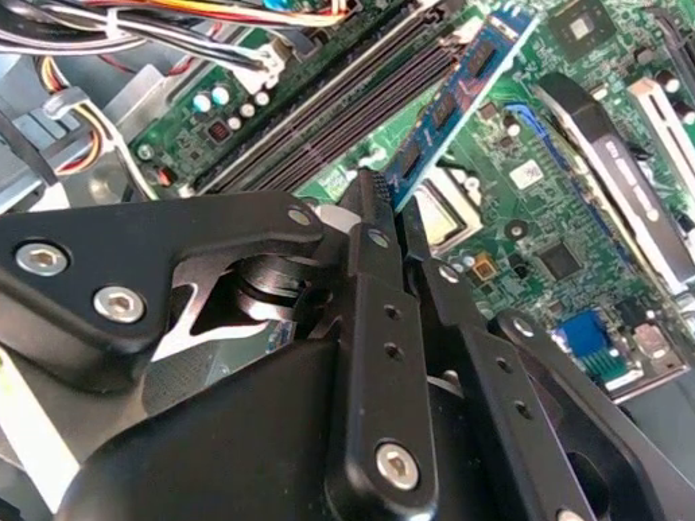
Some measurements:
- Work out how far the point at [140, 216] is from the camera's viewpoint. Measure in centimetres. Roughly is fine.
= 9
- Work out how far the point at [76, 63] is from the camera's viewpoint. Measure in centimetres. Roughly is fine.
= 25
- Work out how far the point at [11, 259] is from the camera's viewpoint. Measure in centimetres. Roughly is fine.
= 7
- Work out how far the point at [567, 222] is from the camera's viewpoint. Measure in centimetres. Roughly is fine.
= 27
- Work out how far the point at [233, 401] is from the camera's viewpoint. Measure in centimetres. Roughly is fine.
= 7
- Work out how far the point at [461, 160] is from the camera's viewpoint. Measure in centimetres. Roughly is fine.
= 26
